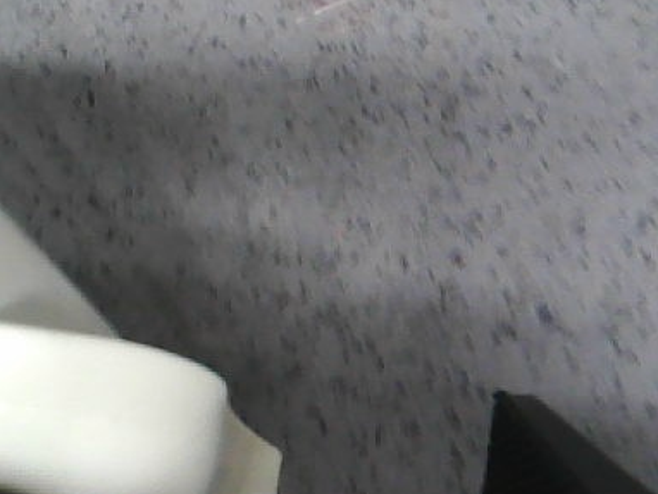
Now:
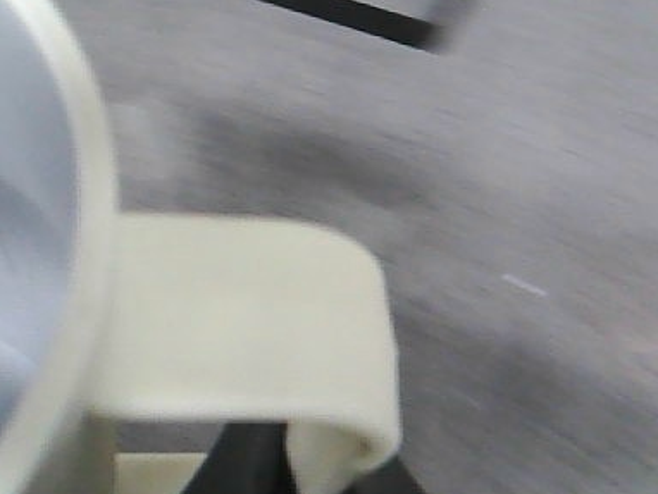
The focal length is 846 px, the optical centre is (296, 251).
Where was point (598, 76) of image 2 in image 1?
out of view
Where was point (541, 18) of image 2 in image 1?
out of view
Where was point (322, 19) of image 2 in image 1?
out of view
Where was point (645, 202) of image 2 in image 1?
out of view
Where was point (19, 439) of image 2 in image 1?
moved
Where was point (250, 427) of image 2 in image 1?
on the gripper
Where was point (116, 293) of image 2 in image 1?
moved
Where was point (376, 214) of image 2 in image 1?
out of view
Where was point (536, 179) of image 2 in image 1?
out of view
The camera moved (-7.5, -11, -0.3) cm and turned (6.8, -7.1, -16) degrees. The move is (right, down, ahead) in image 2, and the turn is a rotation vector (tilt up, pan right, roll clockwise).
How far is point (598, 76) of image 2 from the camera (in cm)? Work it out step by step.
In image 1: out of view, so can't triangulate
Depth ≈ 31.3 cm
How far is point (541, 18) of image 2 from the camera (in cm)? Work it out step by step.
In image 1: out of view, so can't triangulate
Depth ≈ 33.3 cm
